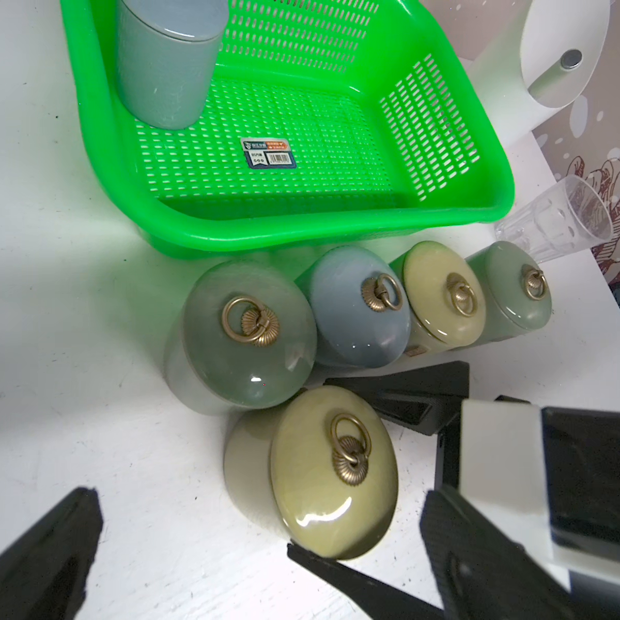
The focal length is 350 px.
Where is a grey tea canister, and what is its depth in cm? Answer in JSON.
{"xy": [168, 31], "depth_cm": 23.4}
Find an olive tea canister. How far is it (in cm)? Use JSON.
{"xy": [309, 453], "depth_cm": 17.4}
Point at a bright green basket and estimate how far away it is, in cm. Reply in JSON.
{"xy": [340, 76], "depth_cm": 42.1}
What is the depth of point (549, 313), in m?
0.305
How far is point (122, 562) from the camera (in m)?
0.206
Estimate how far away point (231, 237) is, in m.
0.190
